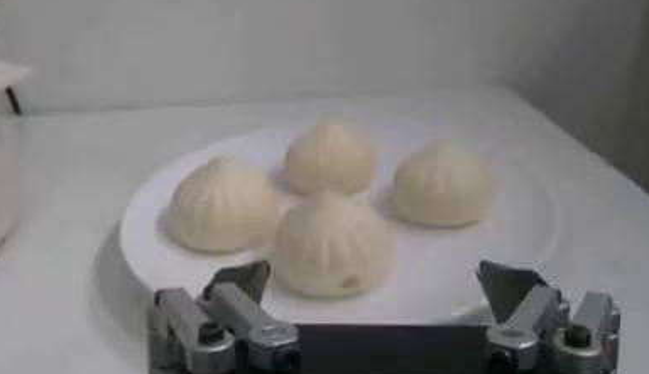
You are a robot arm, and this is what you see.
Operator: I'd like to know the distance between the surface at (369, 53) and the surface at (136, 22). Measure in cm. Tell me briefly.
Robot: The surface at (369, 53) and the surface at (136, 22) are 29.5 centimetres apart.
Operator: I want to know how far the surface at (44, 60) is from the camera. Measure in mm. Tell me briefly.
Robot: From the viewpoint of this photo, the surface at (44, 60) is 703 millimetres away.
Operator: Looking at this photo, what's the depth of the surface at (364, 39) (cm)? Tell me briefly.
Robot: Relative to the camera, the surface at (364, 39) sits at a depth of 71.5 centimetres.
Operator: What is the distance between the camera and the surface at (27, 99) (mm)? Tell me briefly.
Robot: From where the picture was taken, the surface at (27, 99) is about 725 millimetres away.
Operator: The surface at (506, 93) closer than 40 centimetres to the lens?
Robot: no
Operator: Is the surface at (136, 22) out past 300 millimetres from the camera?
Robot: yes
